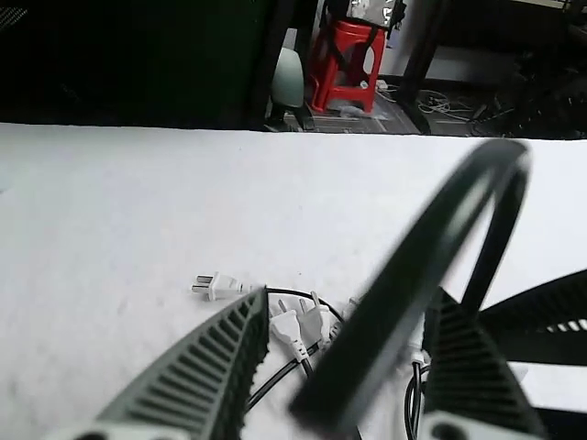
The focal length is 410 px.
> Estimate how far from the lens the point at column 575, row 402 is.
32.5 cm
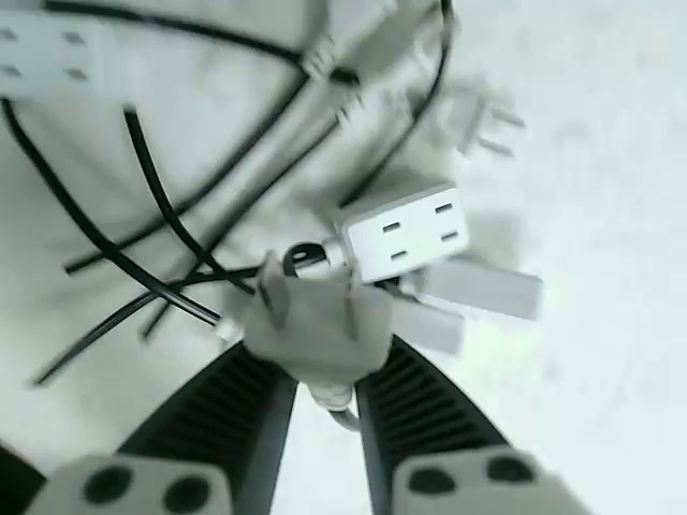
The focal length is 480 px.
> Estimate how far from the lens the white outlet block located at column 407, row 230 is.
19.0 cm
